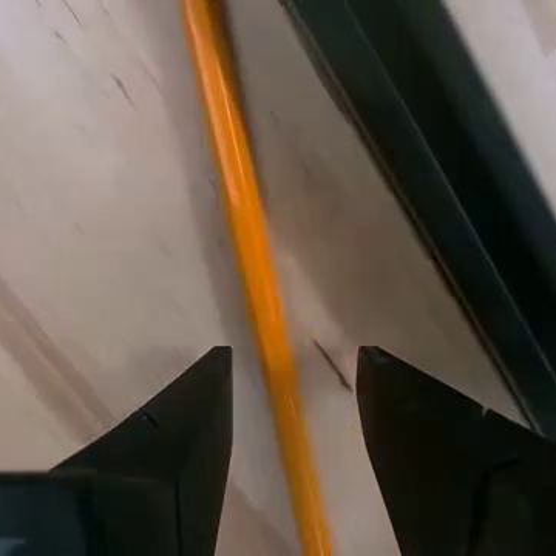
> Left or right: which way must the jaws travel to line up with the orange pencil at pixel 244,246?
Left.
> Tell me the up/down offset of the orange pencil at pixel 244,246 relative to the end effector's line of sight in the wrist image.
Up: 2.5 cm.
